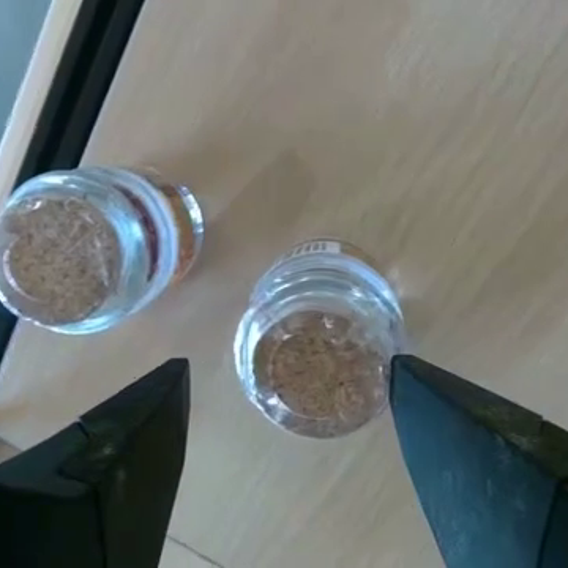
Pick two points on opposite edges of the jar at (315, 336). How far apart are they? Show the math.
Actual size ≈ 3.2 cm
Opposite edges: (245, 312), (388, 361)
Size in the image = √((388 - 245)² + (361 - 312)²) = 151 px
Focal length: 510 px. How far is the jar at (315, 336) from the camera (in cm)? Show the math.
Distance = focal length × actual size / size in the image = 510 × 3.2 / 151 = 10.8 cm
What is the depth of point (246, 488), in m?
0.18
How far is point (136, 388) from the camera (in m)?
0.09
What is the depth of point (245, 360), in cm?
11.1
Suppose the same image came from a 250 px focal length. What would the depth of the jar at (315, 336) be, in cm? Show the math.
Distance = focal length × actual size / size in the image = 250 × 3.2 / 151 = 5.3 cm
